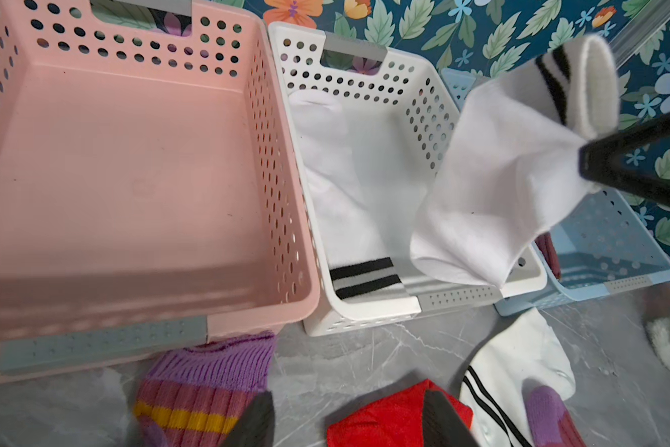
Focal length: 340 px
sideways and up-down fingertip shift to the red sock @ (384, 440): Right by 2.2 cm; down by 15.2 cm.
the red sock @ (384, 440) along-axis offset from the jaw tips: 8.4 cm.
